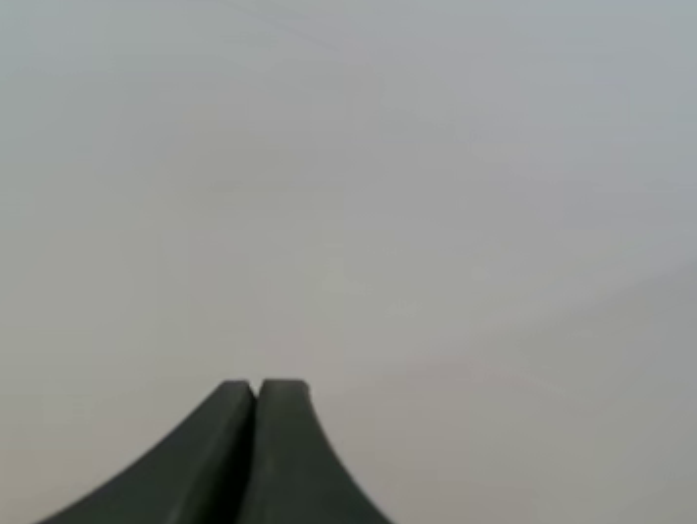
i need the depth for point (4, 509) about 0.545 m
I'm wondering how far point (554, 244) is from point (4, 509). about 0.439 m
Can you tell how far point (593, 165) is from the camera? about 0.292 m
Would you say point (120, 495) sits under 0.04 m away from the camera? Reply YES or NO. NO
